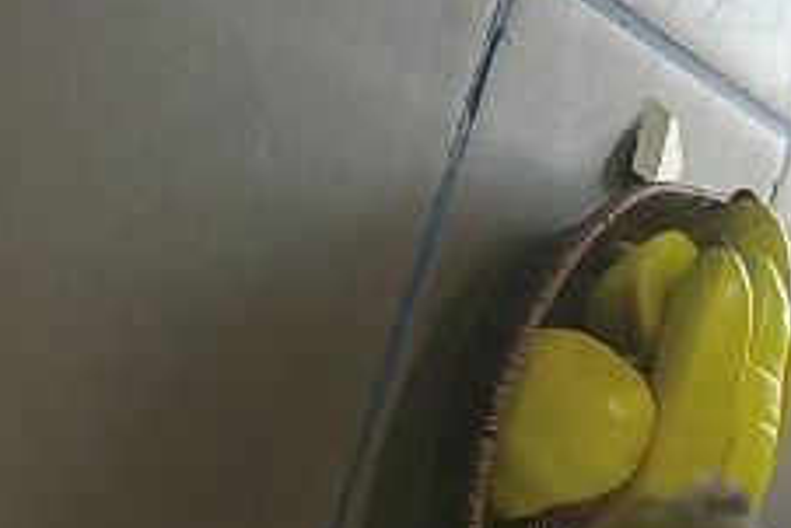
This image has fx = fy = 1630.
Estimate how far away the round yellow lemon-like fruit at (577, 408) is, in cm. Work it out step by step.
True size ≈ 6.9 cm
Edges: (565, 500), (588, 337)
Size in pixels = sqrt((588 - 565)^2 + (500 - 337)^2) = 165 px
Distance from the camera = focal length * true size / size in pixels = 1630 * 6.9 / 165 = 68.2 cm
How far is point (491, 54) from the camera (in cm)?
66.5
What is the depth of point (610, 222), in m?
0.701
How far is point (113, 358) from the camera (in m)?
0.514
